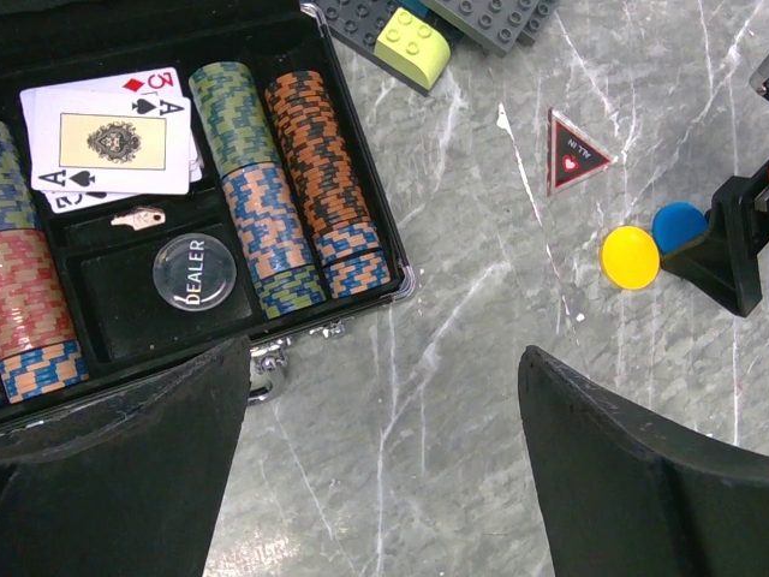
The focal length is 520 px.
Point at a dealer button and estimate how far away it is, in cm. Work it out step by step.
Position in the image: (196, 255)
Opposite edges: (153, 272), (236, 272)
Size in pixels = 236 - 153 = 83 px
Actual size ≈ 5.1 cm
Depth = focal length × actual size / size in pixels = 520 × 5.1 / 83 = 32.0 cm
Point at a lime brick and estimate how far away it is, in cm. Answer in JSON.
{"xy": [413, 45], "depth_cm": 36.0}
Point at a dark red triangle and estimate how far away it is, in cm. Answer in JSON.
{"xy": [573, 149], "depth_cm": 40.6}
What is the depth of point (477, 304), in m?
0.38
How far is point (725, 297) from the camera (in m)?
0.36
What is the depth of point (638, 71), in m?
0.43
